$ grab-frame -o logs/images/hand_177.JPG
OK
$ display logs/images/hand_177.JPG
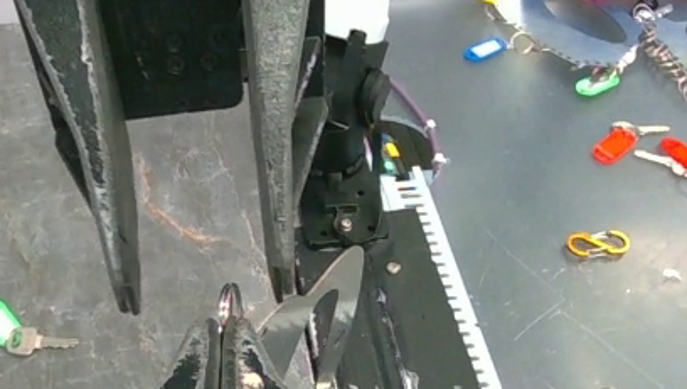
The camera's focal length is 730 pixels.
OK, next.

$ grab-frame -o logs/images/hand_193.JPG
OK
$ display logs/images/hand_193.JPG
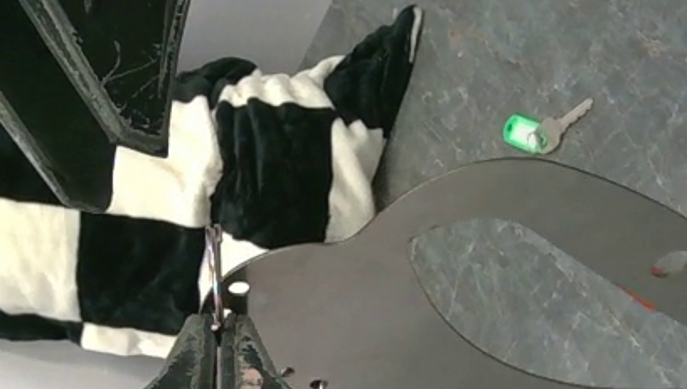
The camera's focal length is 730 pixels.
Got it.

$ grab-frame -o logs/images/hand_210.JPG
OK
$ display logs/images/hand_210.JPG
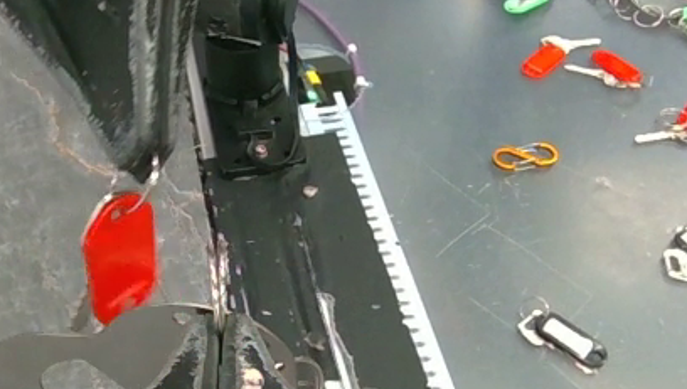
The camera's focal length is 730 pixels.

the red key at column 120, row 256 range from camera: 0.183 m
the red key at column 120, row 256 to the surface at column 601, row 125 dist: 0.529 m
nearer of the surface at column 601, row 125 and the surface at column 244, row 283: the surface at column 244, row 283
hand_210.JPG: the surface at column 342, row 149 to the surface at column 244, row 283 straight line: 0.152 m
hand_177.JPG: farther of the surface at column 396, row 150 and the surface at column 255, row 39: the surface at column 396, row 150
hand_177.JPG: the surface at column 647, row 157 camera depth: 0.712 m
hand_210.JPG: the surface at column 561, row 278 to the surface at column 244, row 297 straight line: 0.219 m
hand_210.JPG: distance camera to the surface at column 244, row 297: 0.497 m
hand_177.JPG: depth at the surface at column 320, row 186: 0.636 m
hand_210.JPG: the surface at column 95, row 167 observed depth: 0.568 m
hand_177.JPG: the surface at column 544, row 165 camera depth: 0.695 m
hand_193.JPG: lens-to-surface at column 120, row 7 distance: 0.178 m
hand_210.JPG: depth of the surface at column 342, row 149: 0.598 m
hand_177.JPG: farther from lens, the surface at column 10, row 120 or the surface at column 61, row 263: the surface at column 10, row 120
